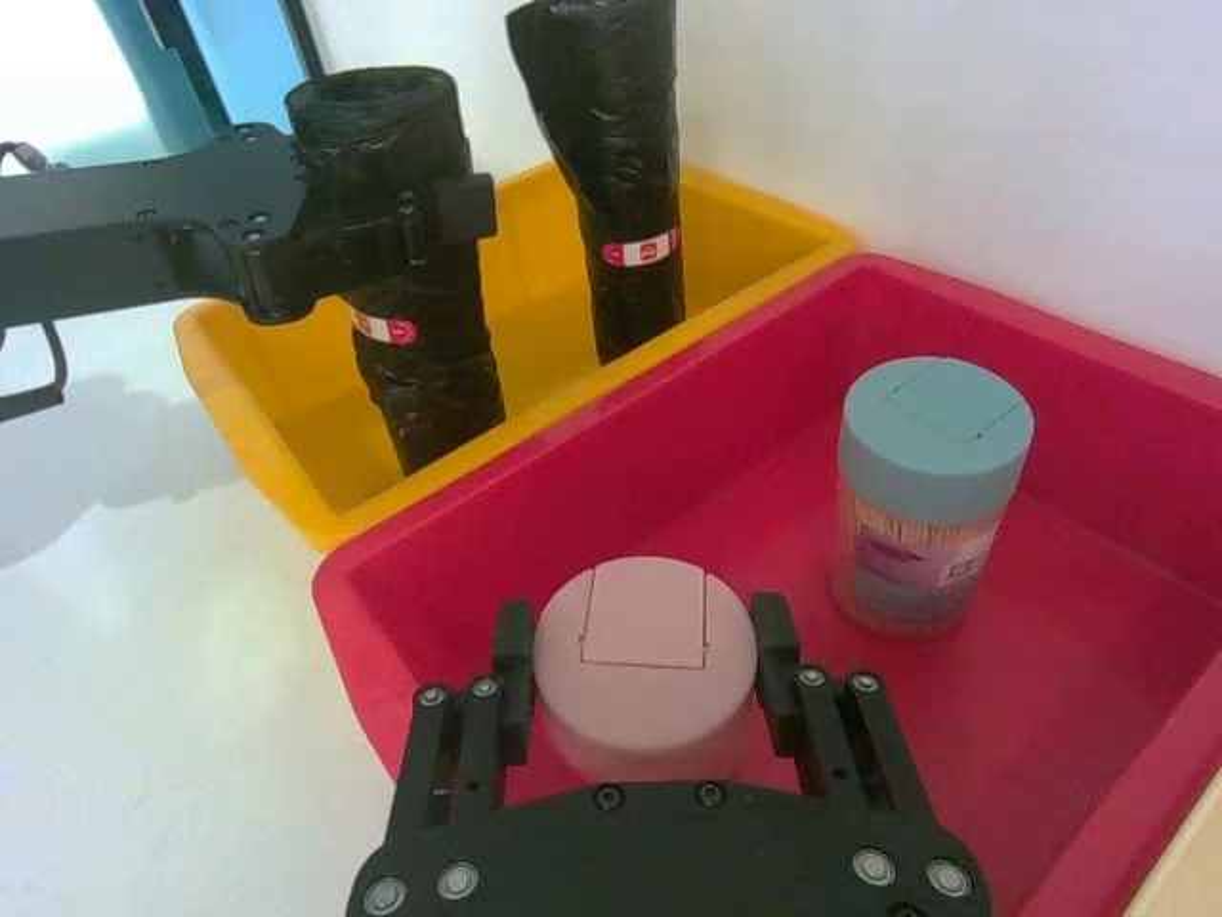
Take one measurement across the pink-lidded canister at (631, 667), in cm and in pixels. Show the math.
True span ≈ 4.7 cm
Edges: (533, 667), (757, 667)
Span in pixels = 757 - 533 = 224 px
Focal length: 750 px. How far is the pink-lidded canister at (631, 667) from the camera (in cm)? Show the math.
Depth = focal length × true span / span in pixels = 750 × 4.7 / 224 = 15.7 cm
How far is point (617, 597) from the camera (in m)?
0.17
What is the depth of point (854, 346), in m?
0.31
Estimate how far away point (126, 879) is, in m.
0.23
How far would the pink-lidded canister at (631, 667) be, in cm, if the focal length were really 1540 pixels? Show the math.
Depth = focal length × true span / span in pixels = 1540 × 4.7 / 224 = 32.3 cm
